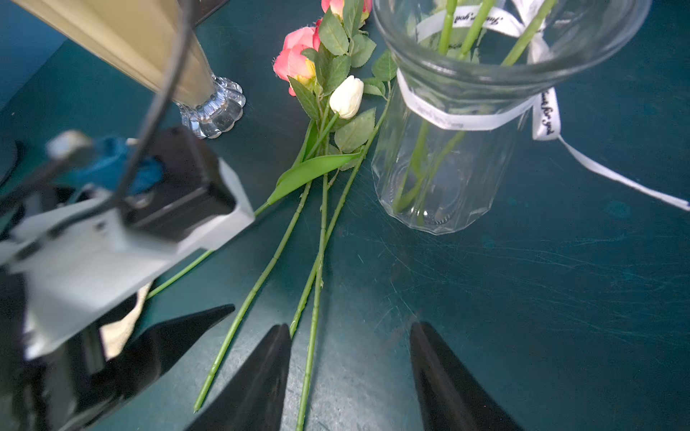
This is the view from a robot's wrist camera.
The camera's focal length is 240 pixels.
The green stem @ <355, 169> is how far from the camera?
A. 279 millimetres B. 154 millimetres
A.
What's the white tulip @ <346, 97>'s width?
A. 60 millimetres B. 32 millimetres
B.
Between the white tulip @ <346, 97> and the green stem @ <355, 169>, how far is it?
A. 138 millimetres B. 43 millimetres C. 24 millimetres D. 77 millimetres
D.
